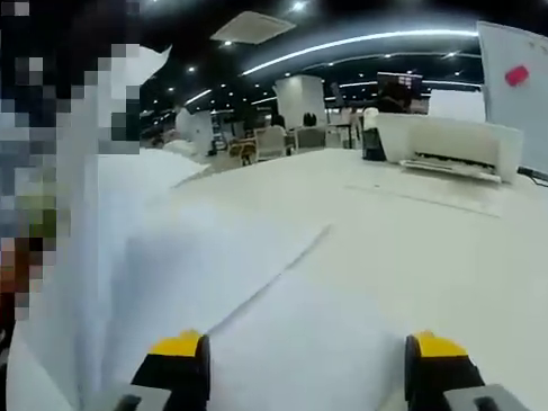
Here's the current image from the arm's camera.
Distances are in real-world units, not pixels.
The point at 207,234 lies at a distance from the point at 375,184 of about 31.3 cm.
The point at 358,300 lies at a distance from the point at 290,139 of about 356.5 cm.
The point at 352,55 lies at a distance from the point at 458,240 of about 548.7 cm.
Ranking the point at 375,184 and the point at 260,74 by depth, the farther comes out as the point at 260,74.
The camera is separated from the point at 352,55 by 427.0 cm.
